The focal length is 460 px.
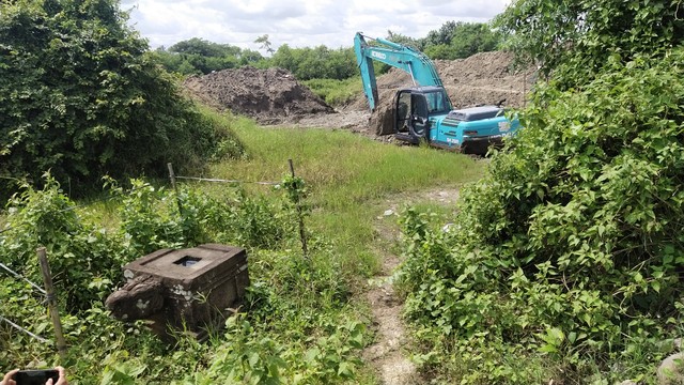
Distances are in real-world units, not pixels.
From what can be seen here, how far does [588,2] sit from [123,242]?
577 centimetres

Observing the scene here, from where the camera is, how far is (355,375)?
3.18m

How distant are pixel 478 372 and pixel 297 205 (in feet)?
8.58

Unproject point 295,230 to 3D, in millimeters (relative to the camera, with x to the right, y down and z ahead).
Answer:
(-583, 475, 5766)

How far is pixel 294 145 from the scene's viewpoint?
10.7m

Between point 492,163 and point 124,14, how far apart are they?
884cm

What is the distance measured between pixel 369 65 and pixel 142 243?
11328 millimetres

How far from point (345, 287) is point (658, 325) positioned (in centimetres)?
263

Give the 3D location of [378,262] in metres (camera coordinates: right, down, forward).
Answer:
(0.43, 0.81, 5.32)

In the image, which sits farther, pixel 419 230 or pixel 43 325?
pixel 419 230

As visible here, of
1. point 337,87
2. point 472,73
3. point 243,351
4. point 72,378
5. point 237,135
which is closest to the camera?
point 243,351

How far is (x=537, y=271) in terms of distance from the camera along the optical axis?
4203mm

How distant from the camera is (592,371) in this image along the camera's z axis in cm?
318

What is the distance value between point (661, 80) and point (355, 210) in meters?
4.12

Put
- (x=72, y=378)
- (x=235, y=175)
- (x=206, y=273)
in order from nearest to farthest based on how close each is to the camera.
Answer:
(x=72, y=378)
(x=206, y=273)
(x=235, y=175)

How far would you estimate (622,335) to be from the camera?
3373mm

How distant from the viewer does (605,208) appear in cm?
349

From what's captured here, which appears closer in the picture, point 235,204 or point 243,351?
point 243,351

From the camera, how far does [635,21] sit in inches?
192

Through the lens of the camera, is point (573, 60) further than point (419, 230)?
Yes

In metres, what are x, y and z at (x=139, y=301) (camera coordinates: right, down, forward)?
(-1.60, 0.86, 3.64)

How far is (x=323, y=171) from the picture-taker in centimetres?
847

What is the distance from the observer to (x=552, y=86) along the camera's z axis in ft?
17.3
